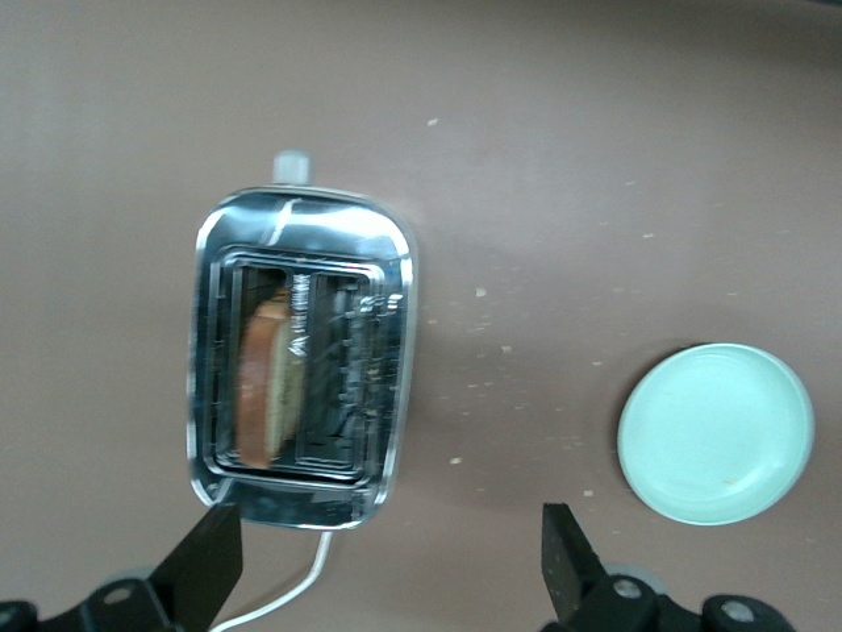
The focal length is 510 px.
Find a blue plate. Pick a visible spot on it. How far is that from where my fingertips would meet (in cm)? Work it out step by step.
Where the fingertips would meet: at (393, 514), depth ≈ 16.4 cm
Blue plate: at (715, 441), depth ≈ 54.8 cm
Ahead = object depth − fingertip depth = 54.8 − 16.4 = 38.4 cm
Right of the fingertips ≈ 32.4 cm
Down from the fingertips ≈ 6.8 cm
Total distance = √(ahead² + right² + down²) = √(38.4² + 32.4² + 6.8²) = 50.7 cm
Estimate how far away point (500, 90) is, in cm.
50.3
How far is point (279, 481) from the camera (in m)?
0.367
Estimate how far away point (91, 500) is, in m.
0.564
